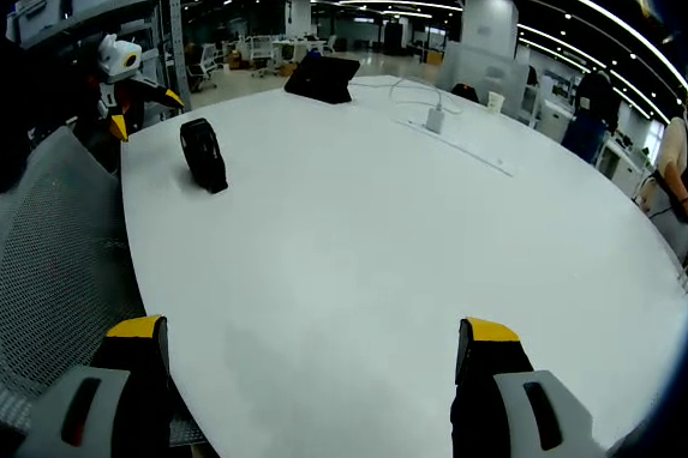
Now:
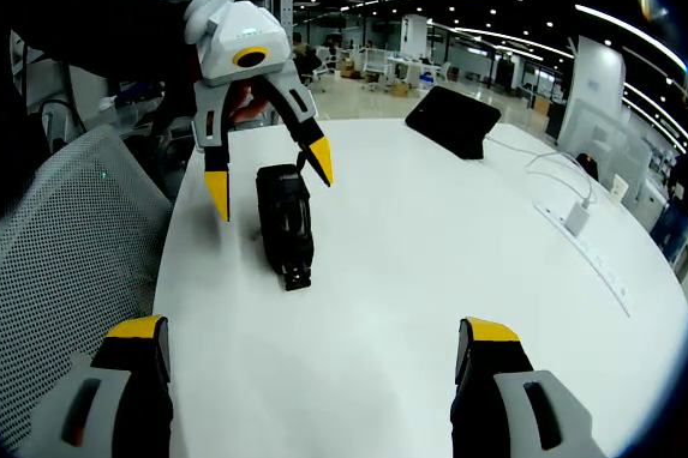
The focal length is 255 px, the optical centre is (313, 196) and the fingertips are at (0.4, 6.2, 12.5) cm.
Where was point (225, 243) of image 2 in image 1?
[166, 186]
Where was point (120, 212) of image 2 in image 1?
[85, 189]
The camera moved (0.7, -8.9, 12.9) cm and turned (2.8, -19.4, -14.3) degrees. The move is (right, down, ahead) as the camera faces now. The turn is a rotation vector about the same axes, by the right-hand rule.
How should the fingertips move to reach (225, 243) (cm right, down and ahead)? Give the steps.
Match in image 1: (166, 186)
Lens distortion: too large to triangulate
Depth ~ 26.9 cm
Right of the camera ~ -9.8 cm
Down from the camera ~ 5.3 cm
Offset = (right, down, depth) - fingertips = (-9.8, 5.3, 26.9) - (0.4, 6.2, 12.5) = (-10.2, -0.9, 14.4) cm
Between the fingers? no
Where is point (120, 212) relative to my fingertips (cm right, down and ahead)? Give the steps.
Match in image 1: (85, 189)
Lens distortion: too large to triangulate
Depth ~ 24.2 cm
Right of the camera ~ -23.1 cm
Down from the camera ~ 2.0 cm
Offset = (right, down, depth) - fingertips = (-23.1, 2.0, 24.2) - (0.4, 6.2, 12.5) = (-23.5, -4.2, 11.7) cm
Between the fingers? no
